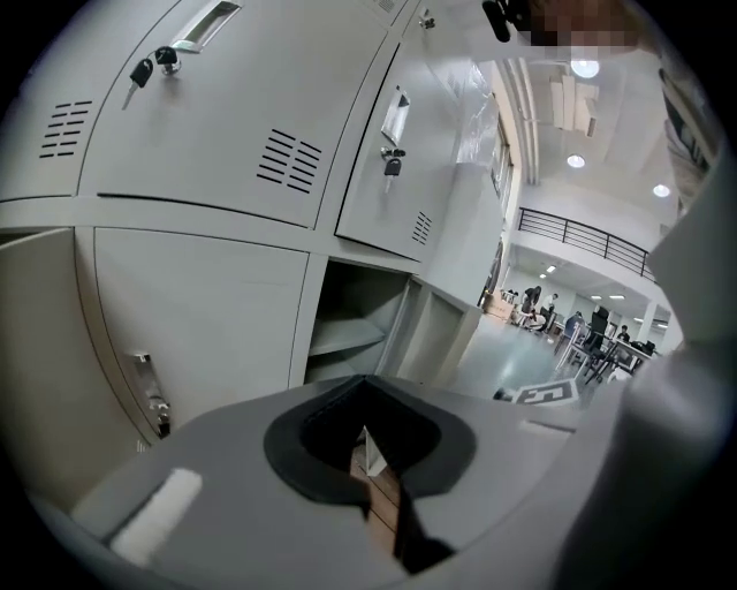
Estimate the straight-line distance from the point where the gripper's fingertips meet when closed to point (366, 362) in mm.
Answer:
513

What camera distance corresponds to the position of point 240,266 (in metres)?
0.175

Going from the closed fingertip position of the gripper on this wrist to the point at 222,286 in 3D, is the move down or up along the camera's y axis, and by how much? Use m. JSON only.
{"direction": "up", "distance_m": 0.061}

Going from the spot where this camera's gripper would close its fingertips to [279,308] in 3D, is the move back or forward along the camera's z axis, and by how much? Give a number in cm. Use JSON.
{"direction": "forward", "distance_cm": 11.5}

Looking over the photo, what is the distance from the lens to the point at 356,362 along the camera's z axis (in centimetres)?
62.4

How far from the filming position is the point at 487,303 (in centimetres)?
391.0

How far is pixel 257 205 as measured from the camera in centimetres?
16.3

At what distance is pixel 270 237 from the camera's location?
18.6cm

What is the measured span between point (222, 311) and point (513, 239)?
7.306m

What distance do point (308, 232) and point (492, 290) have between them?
2683 mm

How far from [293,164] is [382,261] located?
216mm

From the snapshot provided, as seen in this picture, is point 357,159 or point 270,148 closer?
point 270,148

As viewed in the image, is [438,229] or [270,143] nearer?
[270,143]

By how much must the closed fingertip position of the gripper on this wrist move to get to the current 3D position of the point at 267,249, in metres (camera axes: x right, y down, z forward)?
(-0.125, -0.105, 0.079)

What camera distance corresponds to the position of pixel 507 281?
502.9 centimetres

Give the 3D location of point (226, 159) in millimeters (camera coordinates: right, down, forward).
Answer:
(-142, -136, 122)

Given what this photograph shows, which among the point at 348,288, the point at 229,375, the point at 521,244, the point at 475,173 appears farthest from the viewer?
the point at 521,244

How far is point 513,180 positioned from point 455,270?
7.036 meters

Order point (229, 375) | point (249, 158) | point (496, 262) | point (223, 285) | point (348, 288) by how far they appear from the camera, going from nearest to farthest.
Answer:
point (249, 158) → point (223, 285) → point (229, 375) → point (348, 288) → point (496, 262)

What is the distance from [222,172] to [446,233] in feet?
1.573

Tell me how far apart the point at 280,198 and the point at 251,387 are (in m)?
0.285

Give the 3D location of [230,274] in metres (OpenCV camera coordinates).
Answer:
(-0.155, -0.020, 0.170)

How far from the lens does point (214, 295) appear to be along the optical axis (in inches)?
6.48

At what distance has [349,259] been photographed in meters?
0.273

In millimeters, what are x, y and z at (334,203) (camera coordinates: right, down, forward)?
(-42, -123, 222)

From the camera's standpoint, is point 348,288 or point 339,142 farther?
point 348,288

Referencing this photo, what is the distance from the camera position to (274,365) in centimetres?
25.0
